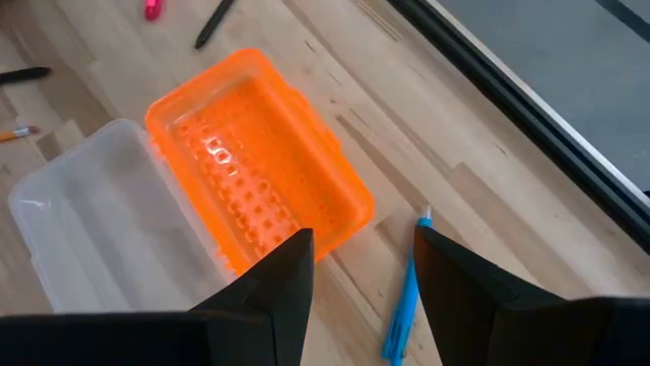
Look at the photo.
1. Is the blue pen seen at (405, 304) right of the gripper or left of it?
My answer: right.
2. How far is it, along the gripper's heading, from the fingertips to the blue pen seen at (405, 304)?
Around 134 millimeters to go.
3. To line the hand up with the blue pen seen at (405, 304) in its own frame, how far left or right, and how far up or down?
Move 54 millimeters right and 142 millimeters down.
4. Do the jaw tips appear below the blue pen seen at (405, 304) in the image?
No.
